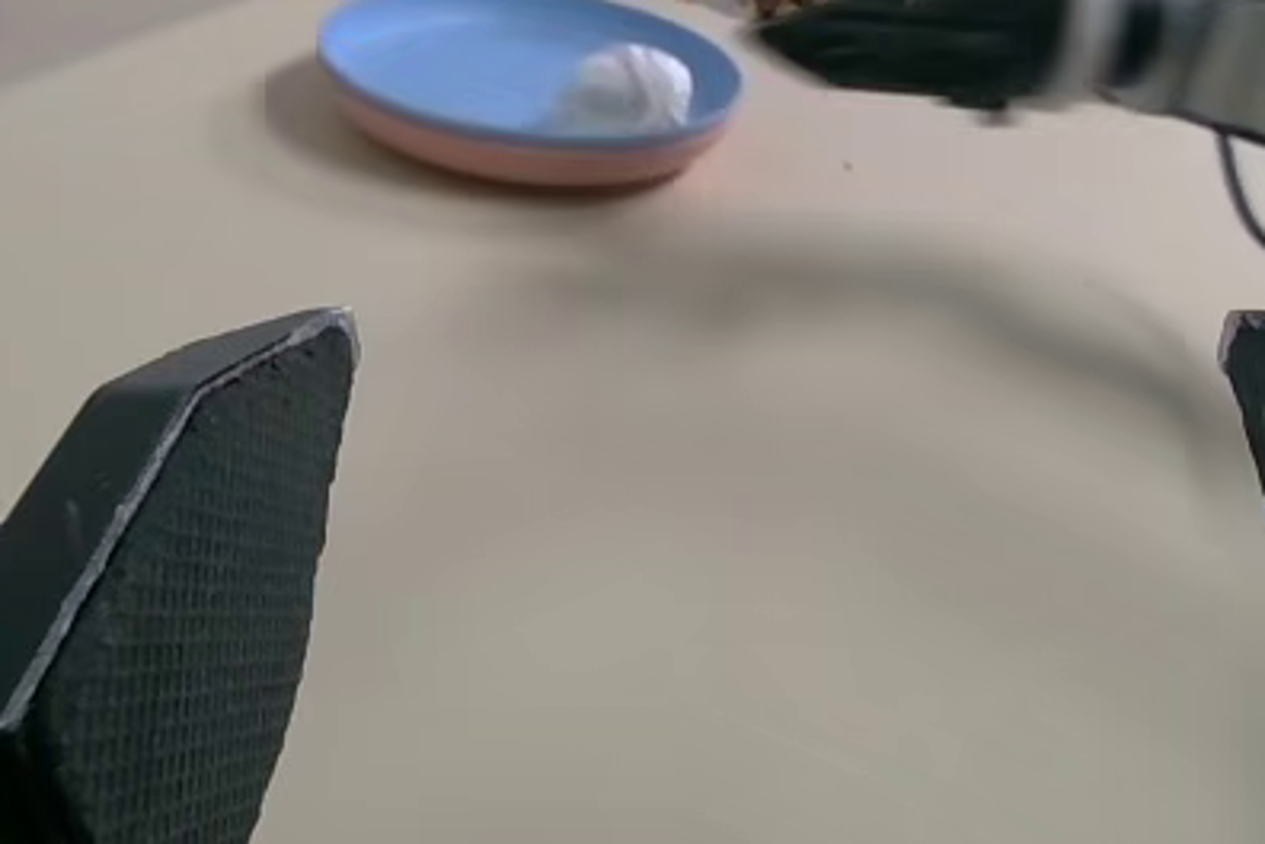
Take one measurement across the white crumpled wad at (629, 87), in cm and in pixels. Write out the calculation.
Physical size ≈ 5.5 cm
Edges: (567, 87), (691, 87)
Size in pixels = 691 - 567 = 124 px
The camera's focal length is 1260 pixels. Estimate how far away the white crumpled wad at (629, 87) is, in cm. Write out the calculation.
Depth = focal length × physical size / size in pixels = 1260 × 5.5 / 124 = 55.9 cm
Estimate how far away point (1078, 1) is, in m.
0.394
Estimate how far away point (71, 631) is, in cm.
6.0
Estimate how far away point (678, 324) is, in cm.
43.3
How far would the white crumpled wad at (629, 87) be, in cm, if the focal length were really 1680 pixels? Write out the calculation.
Depth = focal length × physical size / size in pixels = 1680 × 5.5 / 124 = 74.5 cm
